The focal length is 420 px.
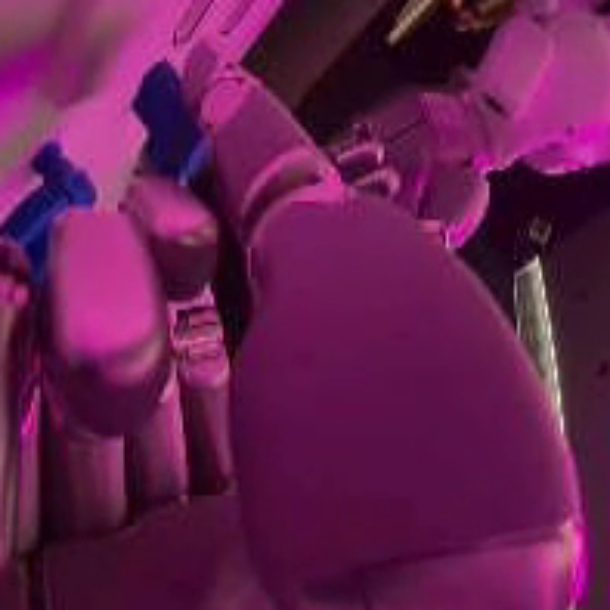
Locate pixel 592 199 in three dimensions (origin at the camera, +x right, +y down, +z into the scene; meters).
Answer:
(2.074, -0.539, 2.565)

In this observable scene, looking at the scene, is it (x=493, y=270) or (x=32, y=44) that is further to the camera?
(x=493, y=270)

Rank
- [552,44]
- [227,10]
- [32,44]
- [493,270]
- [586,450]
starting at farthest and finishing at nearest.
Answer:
[493,270], [586,450], [552,44], [227,10], [32,44]

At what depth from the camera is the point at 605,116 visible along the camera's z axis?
0.231 meters

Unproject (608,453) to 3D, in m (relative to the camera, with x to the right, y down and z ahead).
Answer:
(1.403, 0.574, 1.628)

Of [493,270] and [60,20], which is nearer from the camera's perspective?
[60,20]

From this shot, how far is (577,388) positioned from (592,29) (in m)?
2.224

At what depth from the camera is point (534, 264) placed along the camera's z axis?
9.444 ft

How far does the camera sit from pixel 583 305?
2.264m

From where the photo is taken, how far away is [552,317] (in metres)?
2.427

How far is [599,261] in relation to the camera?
2329 mm

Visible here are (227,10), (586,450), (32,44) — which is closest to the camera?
(32,44)

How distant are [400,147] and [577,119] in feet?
0.406

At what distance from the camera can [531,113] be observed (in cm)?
23.4

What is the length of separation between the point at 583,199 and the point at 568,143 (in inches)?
118.46

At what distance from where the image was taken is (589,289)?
7.482 ft

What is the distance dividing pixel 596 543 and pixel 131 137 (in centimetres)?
200.3

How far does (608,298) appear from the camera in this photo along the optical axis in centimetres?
211.4

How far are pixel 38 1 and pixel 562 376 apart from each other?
2557mm

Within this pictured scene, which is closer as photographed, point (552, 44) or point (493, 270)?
point (552, 44)

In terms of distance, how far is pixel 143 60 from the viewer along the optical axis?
136mm

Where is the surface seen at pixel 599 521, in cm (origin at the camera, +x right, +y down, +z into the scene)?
(126.4, 76.2, 148.2)

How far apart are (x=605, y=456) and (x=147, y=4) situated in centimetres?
219.6
